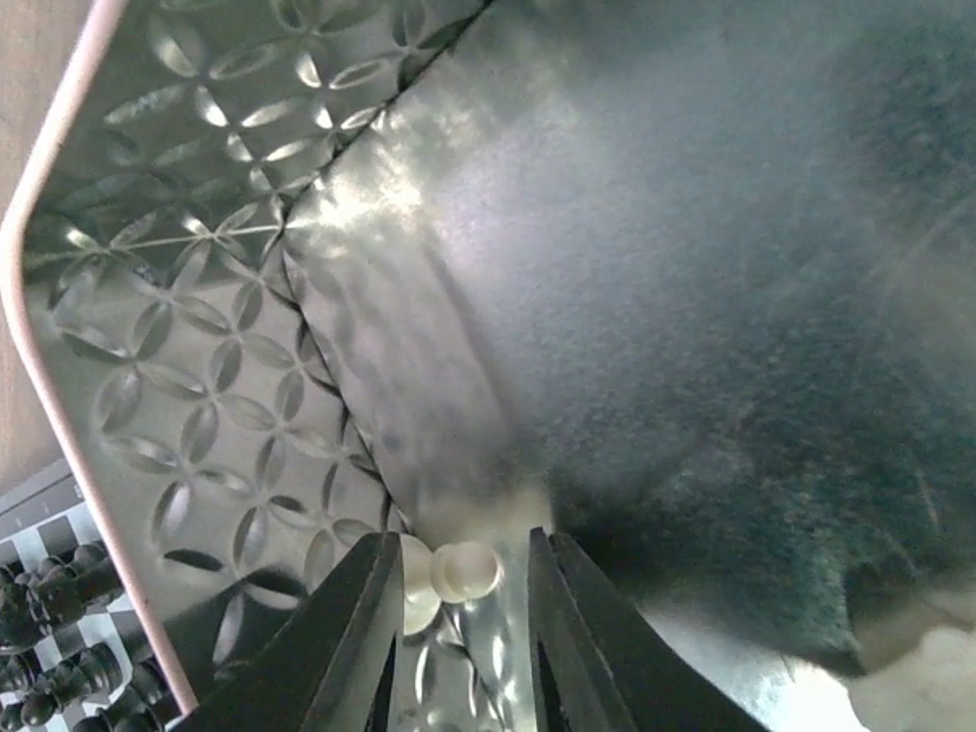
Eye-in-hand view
1. side-to-side offset of the chessboard near (12, 558) from fingertips
Answer in millimeters.
167 left
2. remaining end effector advance to the chessboard near (12, 558) (millimeters)? Leave out the unit.
101
